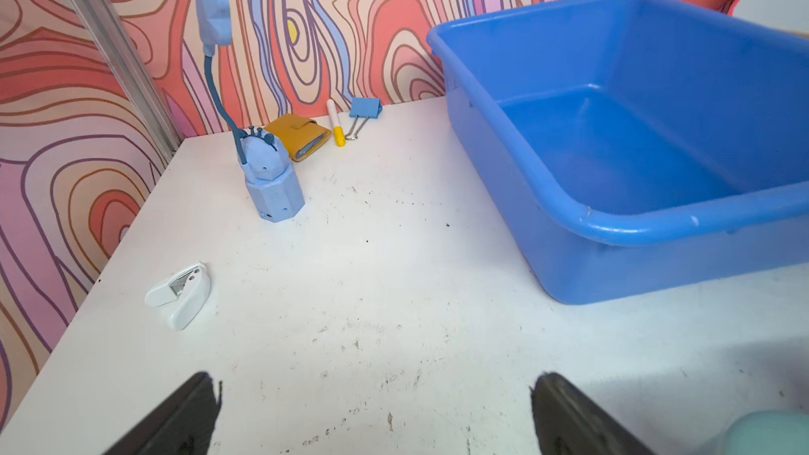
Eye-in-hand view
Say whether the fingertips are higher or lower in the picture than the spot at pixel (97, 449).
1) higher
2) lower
1
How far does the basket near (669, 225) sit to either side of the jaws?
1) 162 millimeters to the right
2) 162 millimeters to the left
1
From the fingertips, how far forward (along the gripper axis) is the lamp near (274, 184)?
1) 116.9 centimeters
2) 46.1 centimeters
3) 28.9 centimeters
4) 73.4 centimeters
3
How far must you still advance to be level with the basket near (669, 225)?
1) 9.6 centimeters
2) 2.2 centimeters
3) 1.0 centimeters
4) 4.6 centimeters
1
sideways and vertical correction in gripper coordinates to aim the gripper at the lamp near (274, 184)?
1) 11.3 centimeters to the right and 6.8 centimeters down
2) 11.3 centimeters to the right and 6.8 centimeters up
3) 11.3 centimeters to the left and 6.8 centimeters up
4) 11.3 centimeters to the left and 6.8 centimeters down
4
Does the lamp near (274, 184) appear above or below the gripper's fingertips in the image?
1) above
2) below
1
